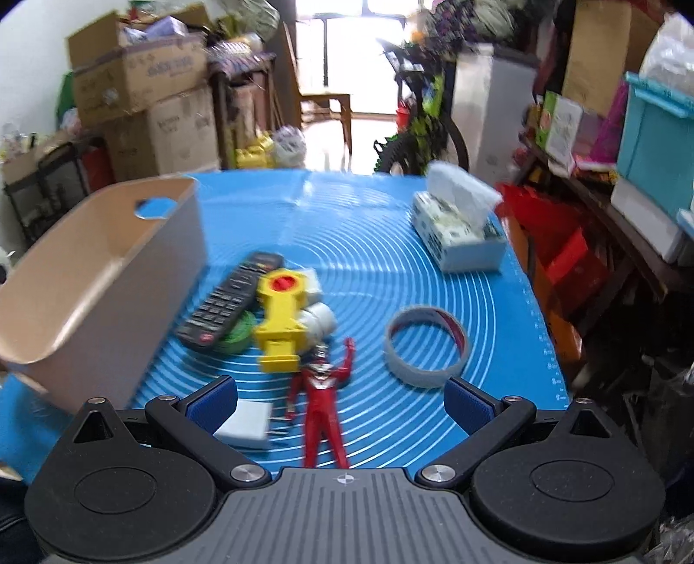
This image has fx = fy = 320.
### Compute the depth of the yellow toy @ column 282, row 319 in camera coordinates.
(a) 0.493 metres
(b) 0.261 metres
b

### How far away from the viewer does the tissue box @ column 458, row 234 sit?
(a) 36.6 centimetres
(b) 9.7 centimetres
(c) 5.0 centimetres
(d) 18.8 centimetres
a

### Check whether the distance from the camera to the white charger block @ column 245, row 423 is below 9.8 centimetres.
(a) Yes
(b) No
b

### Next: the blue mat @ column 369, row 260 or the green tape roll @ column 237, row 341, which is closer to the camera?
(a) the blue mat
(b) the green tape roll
b

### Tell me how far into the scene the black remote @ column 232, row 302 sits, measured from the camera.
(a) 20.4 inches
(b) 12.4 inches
b

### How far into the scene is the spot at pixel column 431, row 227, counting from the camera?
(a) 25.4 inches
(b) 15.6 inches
b

